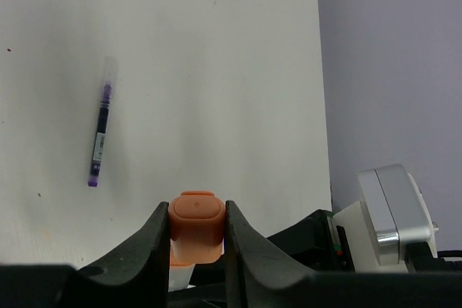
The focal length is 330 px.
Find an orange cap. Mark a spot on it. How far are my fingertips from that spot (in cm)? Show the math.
Where the fingertips would meet: pixel (196, 208), depth ≈ 14.9 cm
Orange cap: pixel (197, 220), depth ≈ 12.8 cm
Forward = object depth - fingertip depth = 12.8 - 14.9 = -2.1 cm
Right of the fingertips ≈ 0.1 cm
Down from the fingertips ≈ 0.2 cm
Distance = √(forward² + right² + down²) = √((-2.1)² + 0.1² + 0.2²) = 2.1 cm
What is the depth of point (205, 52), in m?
0.45
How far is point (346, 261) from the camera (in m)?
0.20
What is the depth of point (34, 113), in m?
0.31
